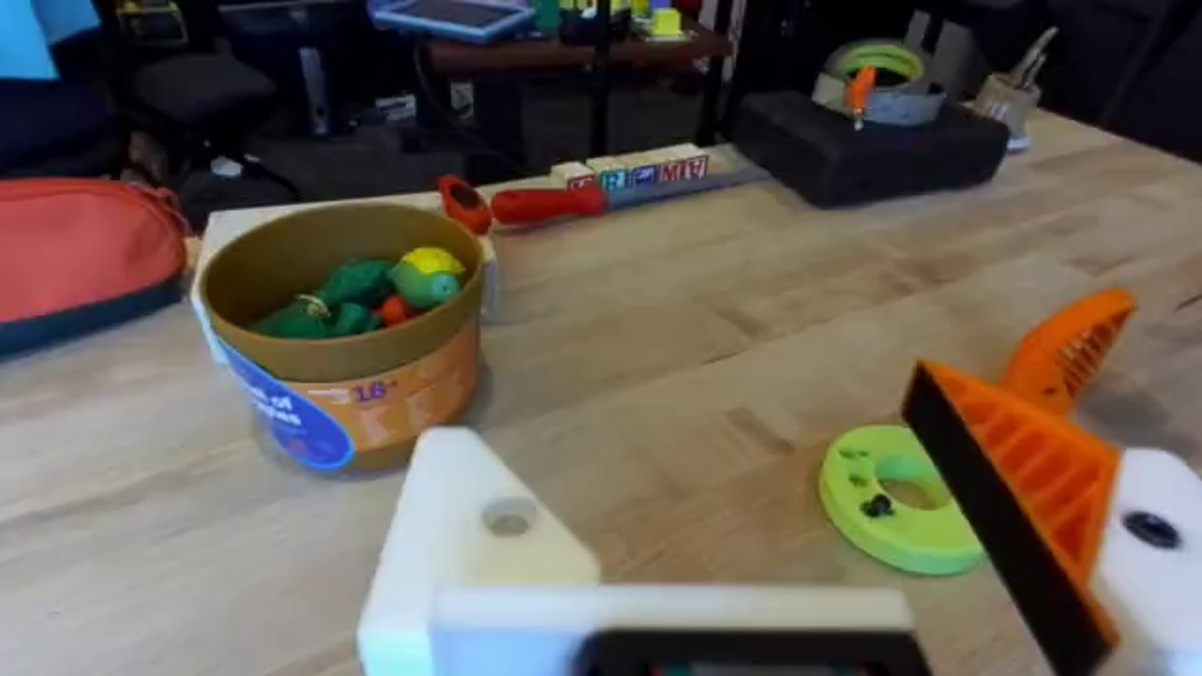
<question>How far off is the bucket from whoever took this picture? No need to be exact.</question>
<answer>Around 13 in</answer>
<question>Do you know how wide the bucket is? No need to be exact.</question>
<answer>Around 5 in</answer>
